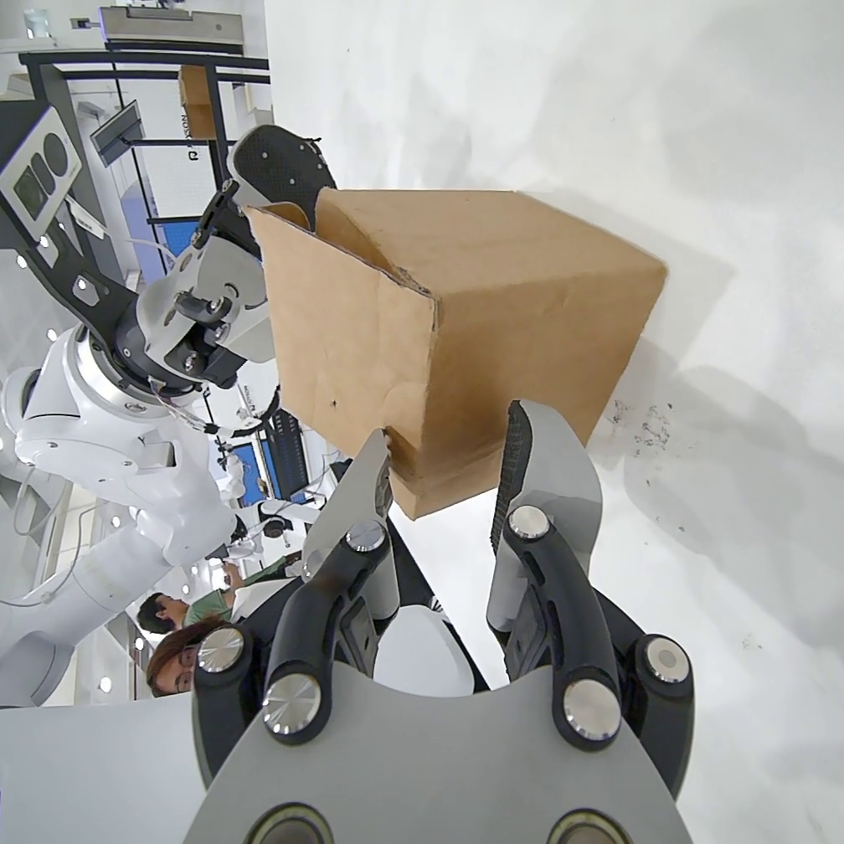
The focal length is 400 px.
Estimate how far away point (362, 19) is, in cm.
24.3
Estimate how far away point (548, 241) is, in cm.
11.3
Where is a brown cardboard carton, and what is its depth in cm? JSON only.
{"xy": [420, 311], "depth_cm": 8.4}
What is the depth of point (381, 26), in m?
0.224
